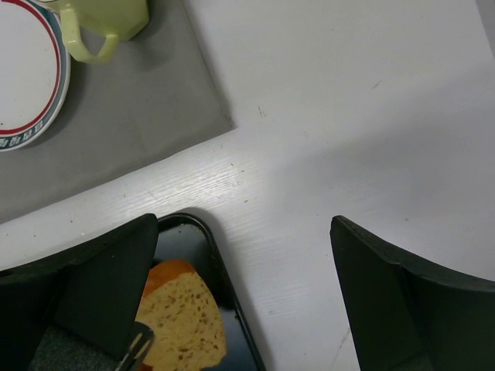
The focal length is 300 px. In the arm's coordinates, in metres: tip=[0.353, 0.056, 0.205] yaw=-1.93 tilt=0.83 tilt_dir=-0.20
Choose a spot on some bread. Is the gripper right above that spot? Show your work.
Bread: pixel (178, 307)
Where the gripper would land: (280, 191)
Offset right in the picture ≈ -0.100 m
Offset up in the picture ≈ -0.120 m
Picture right, in the arm's axes = (cos(yaw), sin(yaw)) = (cos(-1.93), sin(-1.93)) = (-0.352, -0.936)
Picture up, in the arm's axes = (-sin(yaw), cos(yaw)) = (0.936, -0.352)
Move = offset right · picture right + offset up · picture up = -0.100 · (-0.352, -0.936) + (-0.120) · (0.936, -0.352) = (-0.077, 0.136) m
Goal = tip + move = (0.353, 0.056) + (-0.077, 0.136) = (0.276, 0.192) m
Distance to move = √((-0.077)² + 0.136²) = 0.156 m
Lined up (within 0.02 m)? 0.156 ≥ 0.02, so no
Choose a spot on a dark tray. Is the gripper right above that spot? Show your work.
Dark tray: pixel (186, 239)
Where the gripper would land: (280, 191)
Offset right in the picture ≈ -0.107 m
Offset up in the picture ≈ -0.058 m
Picture right, in the arm's axes = (cos(yaw), sin(yaw)) = (cos(-1.93), sin(-1.93)) = (-0.352, -0.936)
Picture up, in the arm's axes = (-sin(yaw), cos(yaw)) = (0.936, -0.352)
Move = offset right · picture right + offset up · picture up = -0.107 · (-0.352, -0.936) + (-0.058) · (0.936, -0.352) = (-0.017, 0.121) m
Goal = tip + move = (0.353, 0.056) + (-0.017, 0.121) = (0.336, 0.177) m
Distance to move = √((-0.017)² + 0.121²) = 0.122 m
Lined up (within 0.02 m)? 0.122 ≥ 0.02, so no
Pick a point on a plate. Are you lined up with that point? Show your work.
Plate: pixel (35, 59)
Where the gripper would land: (280, 191)
Offset right in the picture ≈ -0.282 m
Offset up in the picture ≈ 0.149 m
Picture right, in the arm's axes = (cos(yaw), sin(yaw)) = (cos(-1.93), sin(-1.93)) = (-0.352, -0.936)
Picture up, in the arm's axes = (-sin(yaw), cos(yaw)) = (0.936, -0.352)
Move = offset right · picture right + offset up · picture up = -0.282 · (-0.352, -0.936) + 0.149 · (0.936, -0.352) = (0.239, 0.212) m
Goal = tip + move = (0.353, 0.056) + (0.239, 0.212) = (0.592, 0.268) m
Distance to move = √(0.239² + 0.212²) = 0.319 m
Lined up (within 0.02 m)? 0.319 ≥ 0.02, so no
